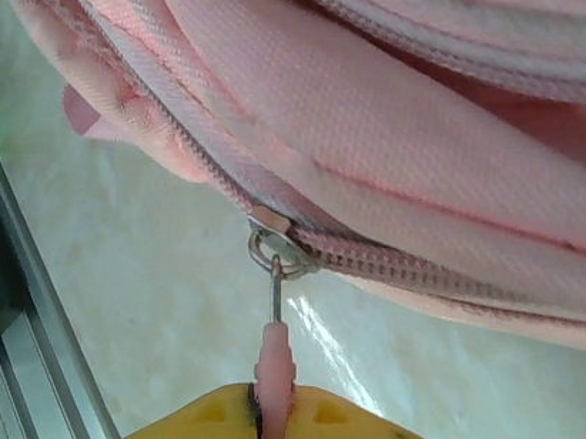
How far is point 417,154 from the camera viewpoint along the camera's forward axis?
0.103 meters

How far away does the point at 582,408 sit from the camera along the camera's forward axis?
150 mm

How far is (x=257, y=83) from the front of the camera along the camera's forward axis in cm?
11.1

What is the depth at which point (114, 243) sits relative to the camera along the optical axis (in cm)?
24.3

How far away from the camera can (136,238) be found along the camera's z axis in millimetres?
237

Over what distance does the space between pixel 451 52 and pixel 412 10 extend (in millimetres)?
12

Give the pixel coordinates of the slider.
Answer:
(278, 248)

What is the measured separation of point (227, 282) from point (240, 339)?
22 millimetres

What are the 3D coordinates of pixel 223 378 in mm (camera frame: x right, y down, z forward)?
(-26, 59, 207)

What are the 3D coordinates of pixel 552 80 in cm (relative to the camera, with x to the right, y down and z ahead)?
(5.1, -2.7, 11.2)

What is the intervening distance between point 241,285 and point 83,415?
10.0cm

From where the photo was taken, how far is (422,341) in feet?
0.567

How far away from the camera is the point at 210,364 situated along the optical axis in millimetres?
211

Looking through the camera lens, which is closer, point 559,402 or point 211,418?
point 211,418

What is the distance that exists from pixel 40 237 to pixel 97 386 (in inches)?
3.17

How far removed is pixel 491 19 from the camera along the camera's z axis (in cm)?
11.0

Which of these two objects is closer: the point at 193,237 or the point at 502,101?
the point at 502,101

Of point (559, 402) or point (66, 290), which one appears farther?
point (66, 290)
